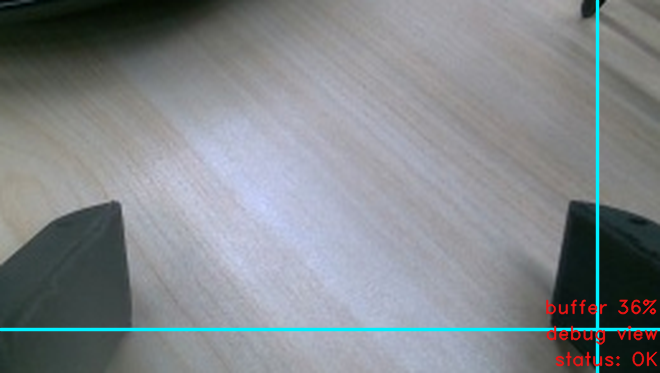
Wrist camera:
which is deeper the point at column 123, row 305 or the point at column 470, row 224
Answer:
the point at column 470, row 224
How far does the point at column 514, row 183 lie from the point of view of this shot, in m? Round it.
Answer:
0.12 m
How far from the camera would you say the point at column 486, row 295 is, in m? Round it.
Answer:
0.11 m
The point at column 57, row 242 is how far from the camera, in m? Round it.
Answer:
0.07 m
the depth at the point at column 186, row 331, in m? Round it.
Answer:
0.10 m
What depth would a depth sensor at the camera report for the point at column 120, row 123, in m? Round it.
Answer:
0.12 m
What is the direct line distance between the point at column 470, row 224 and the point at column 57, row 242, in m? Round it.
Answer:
0.08 m
